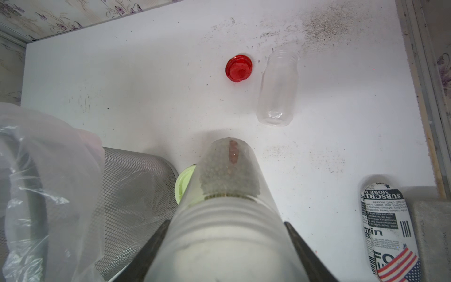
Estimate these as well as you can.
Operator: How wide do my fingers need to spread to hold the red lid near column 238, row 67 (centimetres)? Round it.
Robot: 7 centimetres
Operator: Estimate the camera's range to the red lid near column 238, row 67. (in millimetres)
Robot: 392 millimetres
